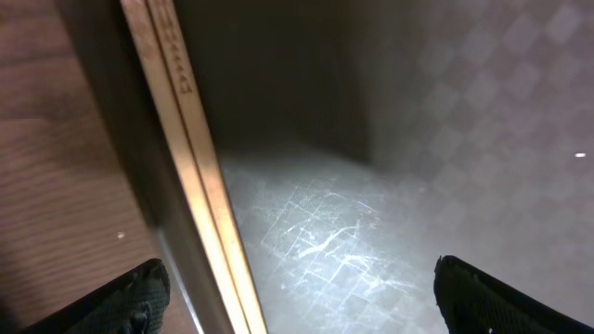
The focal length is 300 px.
Estimate how far from the lens pixel (73, 21) is. (Unit: cm) Number only.

10.6

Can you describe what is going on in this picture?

A close-up view looks down on a dark grey, shiny surface with a faint checkered pattern and bright glare marks. Narrow tan pieces lie along its raised left edge, with a brown wood-like surface beyond. Two black gripper tips show at the bottom.

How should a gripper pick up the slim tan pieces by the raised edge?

Close gently across their narrow width, keeping clear of the raised edge beside them.

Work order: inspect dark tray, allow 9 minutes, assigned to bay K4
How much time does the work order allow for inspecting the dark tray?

The work order allows 9 minutes.

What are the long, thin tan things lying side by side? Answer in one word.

Sticks

